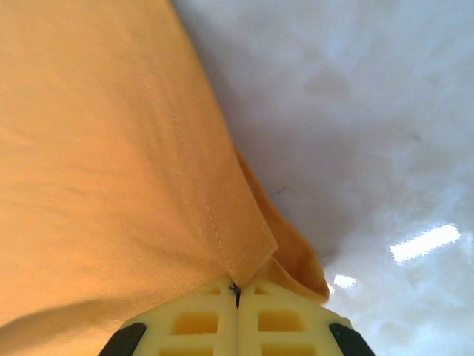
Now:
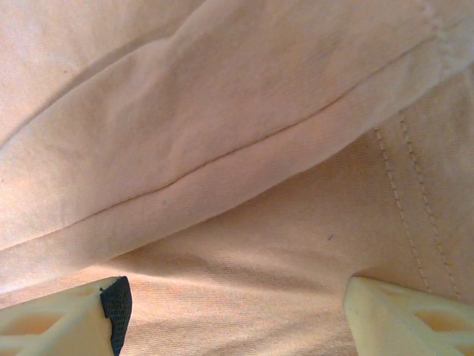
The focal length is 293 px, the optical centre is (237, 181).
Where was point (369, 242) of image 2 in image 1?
[163, 184]
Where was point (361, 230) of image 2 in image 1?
[156, 176]
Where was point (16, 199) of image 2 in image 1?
out of view
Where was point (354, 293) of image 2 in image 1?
moved
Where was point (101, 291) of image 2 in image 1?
on the gripper
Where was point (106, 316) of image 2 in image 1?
on the gripper
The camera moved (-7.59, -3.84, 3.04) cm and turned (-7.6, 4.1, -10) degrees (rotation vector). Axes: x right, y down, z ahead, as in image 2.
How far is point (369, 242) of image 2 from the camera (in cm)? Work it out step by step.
In image 1: (163, 184)
Lens distortion: small
Corrected for the turn = (163, 184) rotated by (7.6, -4.1, 10) degrees = (143, 130)
Parallax in x = 143 - 369 = -226 px
Pixels from centre = 143 - 237 = -94 px
Depth = (focal length * move right - pixels from centre * move ahead) / parallax = (293 * (-7.59) - (-94) * 3.04) / (-226) = (-2223.87 - (-285.76)) / (-226) = -1938.11 / (-226) = 8.6 cm
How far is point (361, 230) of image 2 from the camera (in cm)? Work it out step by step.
In image 1: (156, 176)
Lens distortion: small
Corrected for the turn = (156, 176) rotated by (7.6, -4.1, 10) degrees = (137, 120)
Parallax in x = 137 - 361 = -224 px
Pixels from centre = 137 - 237 = -100 px
Depth = (focal length * move right - pixels from centre * move ahead) / parallax = (293 * (-7.59) - (-100) * 3.04) / (-224) = (-2223.87 - (-304)) / (-224) = -1919.87 / (-224) = 8.6 cm
